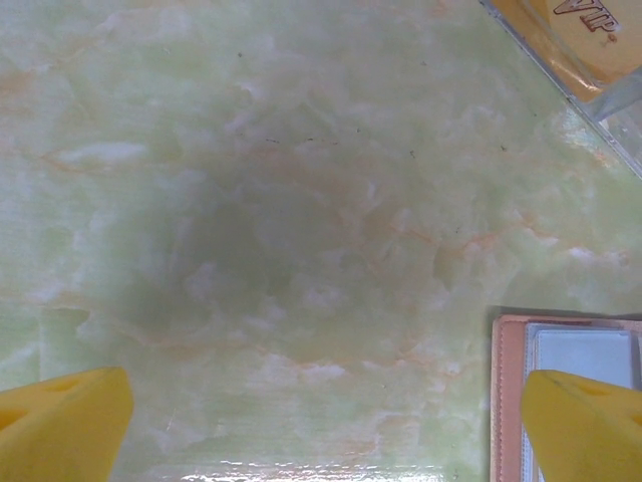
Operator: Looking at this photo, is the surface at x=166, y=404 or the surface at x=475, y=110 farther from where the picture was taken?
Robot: the surface at x=475, y=110
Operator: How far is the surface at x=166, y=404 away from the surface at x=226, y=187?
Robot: 8.8 centimeters
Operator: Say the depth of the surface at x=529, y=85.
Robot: 21.4 centimeters
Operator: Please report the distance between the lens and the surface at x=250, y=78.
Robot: 17.2 centimeters
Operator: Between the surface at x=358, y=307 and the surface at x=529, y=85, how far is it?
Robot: 15.5 centimeters
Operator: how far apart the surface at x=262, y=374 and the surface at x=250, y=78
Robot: 12.6 centimeters
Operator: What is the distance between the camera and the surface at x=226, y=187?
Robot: 16.4 centimeters
